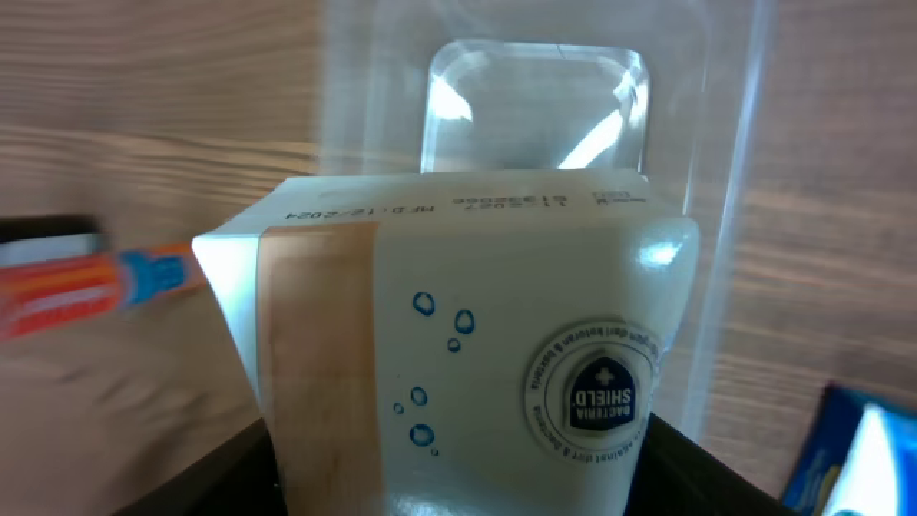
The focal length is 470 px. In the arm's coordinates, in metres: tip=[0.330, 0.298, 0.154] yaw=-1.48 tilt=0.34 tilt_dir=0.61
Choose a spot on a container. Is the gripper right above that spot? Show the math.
Container: at (682, 48)
Going straight down, the gripper lands at: (453, 426)
Gap right in the image ≈ 0.082 m
Gap up in the image ≈ 0.118 m
Image right, in the arm's axes = (cos(yaw), sin(yaw)) = (cos(-1.48), sin(-1.48)) = (0.091, -0.996)
Image up, in the arm's axes = (-sin(yaw), cos(yaw)) = (0.996, 0.091)
Move = gap right × image right + gap up × image up = 0.082 × (0.091, -0.996) + 0.118 × (0.996, 0.091) = (0.125, -0.071) m
Goal = tip + move = (0.330, 0.298) + (0.125, -0.071) = (0.455, 0.227) m
Distance to move = √(0.125² + (-0.071)²) = 0.144 m
Lined up (within 0.02 m)? 0.144 ≥ 0.02, so no
